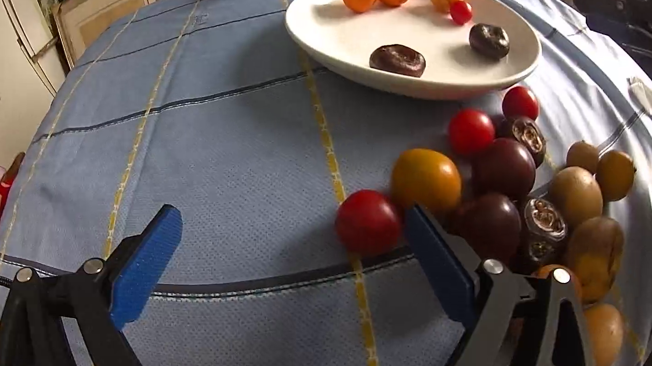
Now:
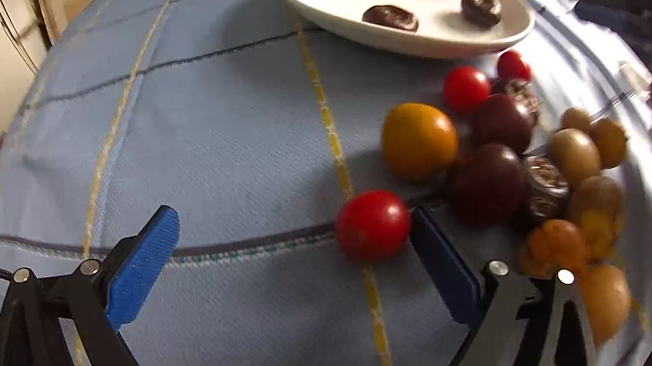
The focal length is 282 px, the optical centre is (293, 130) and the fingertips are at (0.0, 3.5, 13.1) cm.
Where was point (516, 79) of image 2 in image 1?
[521, 118]
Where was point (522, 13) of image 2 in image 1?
[530, 42]
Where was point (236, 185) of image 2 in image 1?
[245, 227]
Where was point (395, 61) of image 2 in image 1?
[401, 103]
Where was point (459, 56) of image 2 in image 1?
[466, 96]
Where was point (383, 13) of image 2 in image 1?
[390, 54]
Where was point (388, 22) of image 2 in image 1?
[395, 64]
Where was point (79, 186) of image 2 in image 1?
[96, 219]
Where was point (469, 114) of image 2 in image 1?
[473, 160]
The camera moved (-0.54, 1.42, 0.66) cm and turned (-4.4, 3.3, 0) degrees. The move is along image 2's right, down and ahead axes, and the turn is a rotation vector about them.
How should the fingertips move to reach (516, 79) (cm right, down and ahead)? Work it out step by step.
Match in image 1: (521, 118)
Lens distortion: too large to triangulate
Depth ≈ 14.2 cm
Right of the camera ≈ 14.9 cm
Down from the camera ≈ -3.5 cm
From the fingertips = (right, down, depth) - fingertips = (14.9, -3.5, 14.2) - (0.0, 3.5, 13.1) = (14.9, -7.0, 1.1) cm
Between the fingers? no
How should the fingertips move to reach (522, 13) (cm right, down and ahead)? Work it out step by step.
Match in image 1: (530, 42)
Lens distortion: too large to triangulate
Depth ≈ 18.2 cm
Right of the camera ≈ 21.6 cm
Down from the camera ≈ -11.1 cm
From the fingertips = (right, down, depth) - fingertips = (21.6, -11.1, 18.2) - (0.0, 3.5, 13.1) = (21.6, -14.6, 5.1) cm
Between the fingers? no
